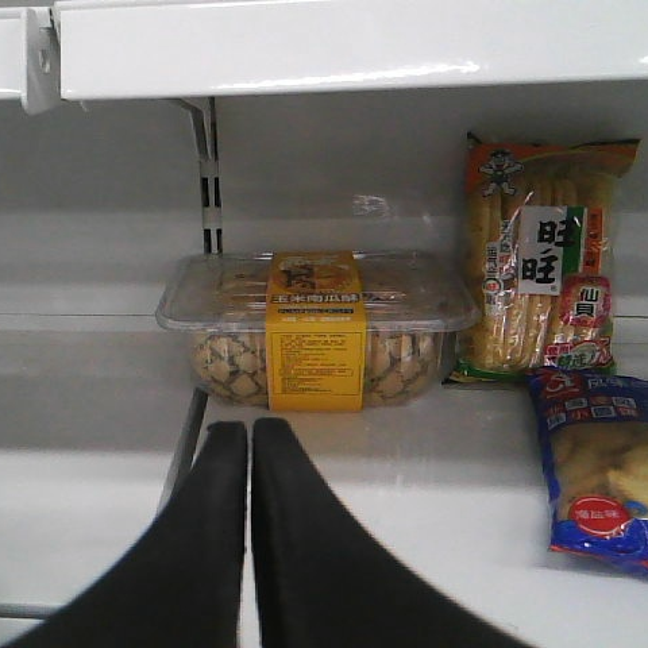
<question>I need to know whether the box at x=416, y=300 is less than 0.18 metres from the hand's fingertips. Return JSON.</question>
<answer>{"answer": false}</answer>
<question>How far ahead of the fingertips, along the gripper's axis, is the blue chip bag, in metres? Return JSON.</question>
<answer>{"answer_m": 0.274}</answer>
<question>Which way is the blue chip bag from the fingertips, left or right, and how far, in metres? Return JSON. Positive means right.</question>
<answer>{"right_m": 0.235}</answer>
